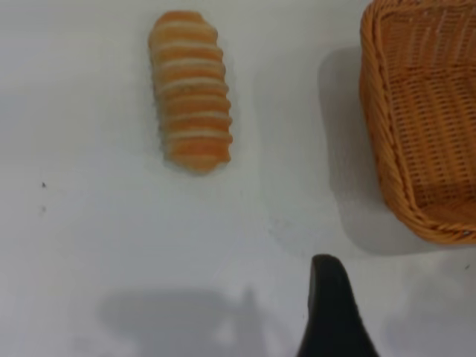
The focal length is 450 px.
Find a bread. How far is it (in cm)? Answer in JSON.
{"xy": [192, 91], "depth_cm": 34.0}
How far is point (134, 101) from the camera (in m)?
0.39
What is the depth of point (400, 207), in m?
0.33
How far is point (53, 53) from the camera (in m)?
0.39
